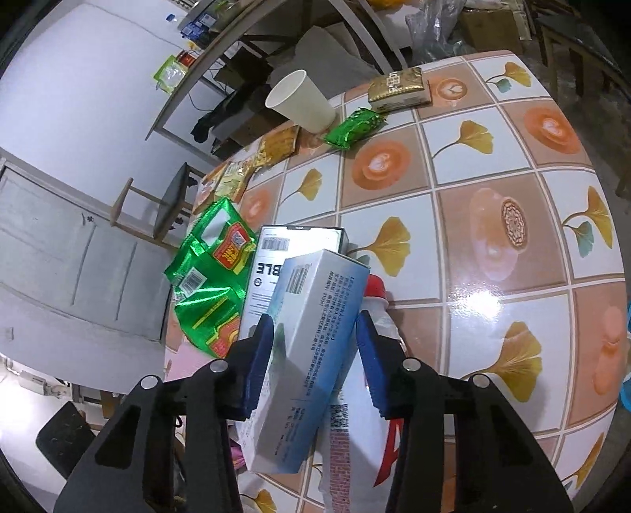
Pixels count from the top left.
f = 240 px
Question: the depth at the spot at (426, 240)? Tell me briefly.
Answer: From where the picture was taken, the spot at (426, 240) is about 17.7 cm away.

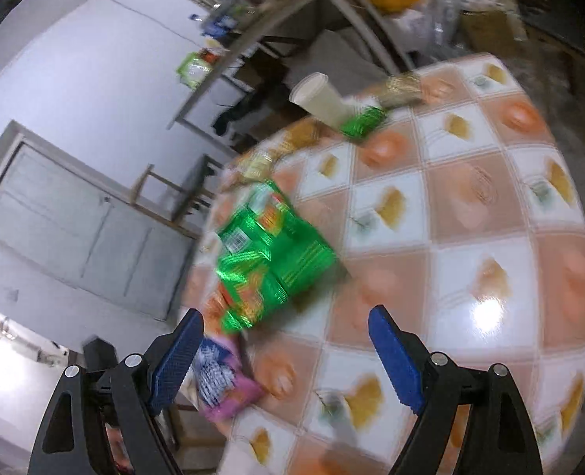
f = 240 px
Question: the depth at the spot at (270, 72)? Tell me briefly.
Answer: From where the picture was taken, the spot at (270, 72) is about 159.3 cm away.

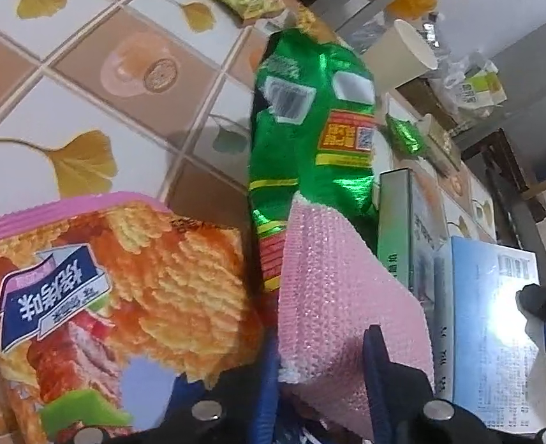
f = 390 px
Question: the depth at the spot at (543, 332)? Tell me briefly.
Answer: From where the picture was taken, the spot at (543, 332) is about 20.0 cm away.

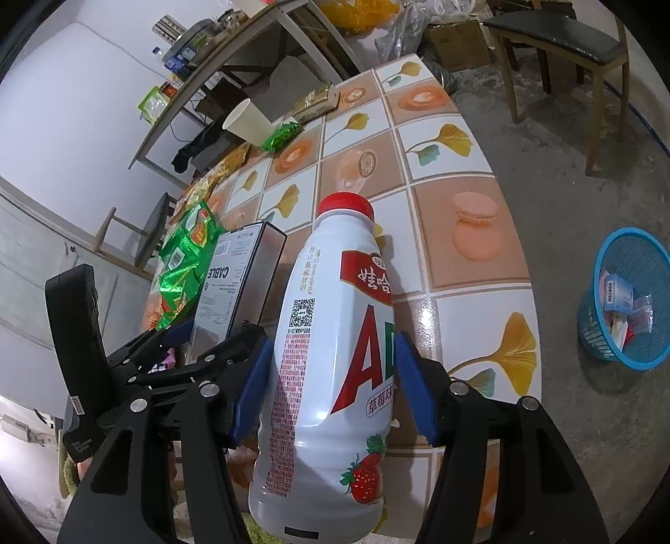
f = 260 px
Question: the depth at the spot at (217, 397)? Tell me briefly.
Answer: From where the picture was taken, the spot at (217, 397) is about 7.0 cm away.

